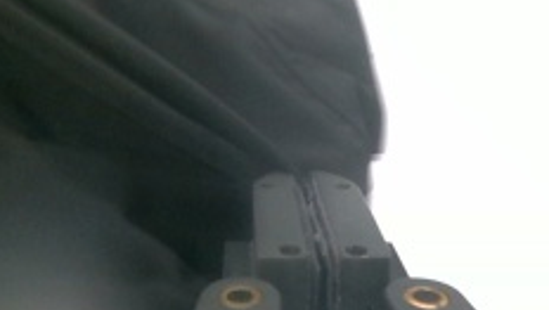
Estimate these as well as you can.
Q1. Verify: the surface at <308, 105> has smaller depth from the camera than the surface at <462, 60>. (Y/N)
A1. Y.

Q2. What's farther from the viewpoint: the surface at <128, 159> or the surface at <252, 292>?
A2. The surface at <128, 159>.

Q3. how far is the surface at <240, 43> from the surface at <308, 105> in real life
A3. 0.032 m.

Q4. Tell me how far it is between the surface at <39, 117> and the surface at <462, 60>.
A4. 0.186 m.

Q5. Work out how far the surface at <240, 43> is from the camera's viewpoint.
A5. 0.176 m.

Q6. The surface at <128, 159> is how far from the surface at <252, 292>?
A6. 0.097 m.

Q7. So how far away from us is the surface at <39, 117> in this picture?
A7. 0.166 m.

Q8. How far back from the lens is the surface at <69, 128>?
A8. 0.162 m.

